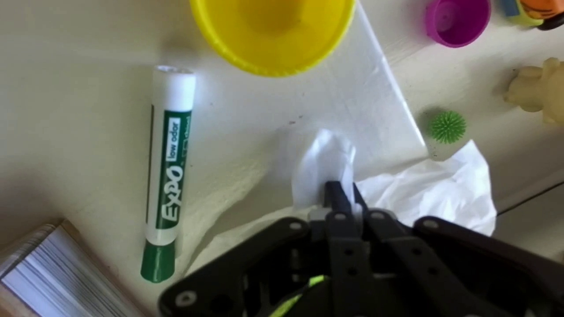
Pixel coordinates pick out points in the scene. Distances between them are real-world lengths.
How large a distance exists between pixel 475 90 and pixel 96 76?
393 mm

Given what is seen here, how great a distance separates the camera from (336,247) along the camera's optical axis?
0.099 metres

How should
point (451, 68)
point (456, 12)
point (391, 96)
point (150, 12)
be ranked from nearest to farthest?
point (150, 12), point (391, 96), point (456, 12), point (451, 68)

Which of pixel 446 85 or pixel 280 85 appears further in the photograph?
pixel 446 85

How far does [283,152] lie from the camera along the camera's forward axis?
0.171 meters

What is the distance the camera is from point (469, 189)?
17.8 centimetres

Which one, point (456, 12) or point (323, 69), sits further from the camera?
point (456, 12)

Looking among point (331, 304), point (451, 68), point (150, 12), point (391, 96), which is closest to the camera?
point (331, 304)

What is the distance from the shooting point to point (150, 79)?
6.07 inches

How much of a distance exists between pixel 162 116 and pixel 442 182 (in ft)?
0.477

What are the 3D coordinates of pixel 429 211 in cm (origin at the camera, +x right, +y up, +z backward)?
(7.7, -2.7, -17.2)

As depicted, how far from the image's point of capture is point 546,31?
35.8 cm

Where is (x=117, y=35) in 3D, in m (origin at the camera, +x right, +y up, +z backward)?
(-0.075, 0.056, -0.146)

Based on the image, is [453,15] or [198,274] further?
[453,15]

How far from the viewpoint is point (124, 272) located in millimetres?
197

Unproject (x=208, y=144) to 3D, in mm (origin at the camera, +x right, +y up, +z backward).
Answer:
(-39, 9, -168)

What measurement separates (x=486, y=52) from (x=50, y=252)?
1.426 feet

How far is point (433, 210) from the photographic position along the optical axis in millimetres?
173

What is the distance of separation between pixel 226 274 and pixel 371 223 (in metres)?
0.059

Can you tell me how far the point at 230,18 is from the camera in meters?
0.135

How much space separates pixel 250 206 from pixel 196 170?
0.119 feet

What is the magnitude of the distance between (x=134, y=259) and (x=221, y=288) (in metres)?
0.131

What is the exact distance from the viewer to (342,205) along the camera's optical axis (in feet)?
0.454
